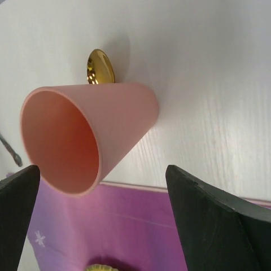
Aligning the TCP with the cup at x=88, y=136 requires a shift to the left.
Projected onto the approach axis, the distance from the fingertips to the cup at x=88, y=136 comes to 7.1 centimeters.
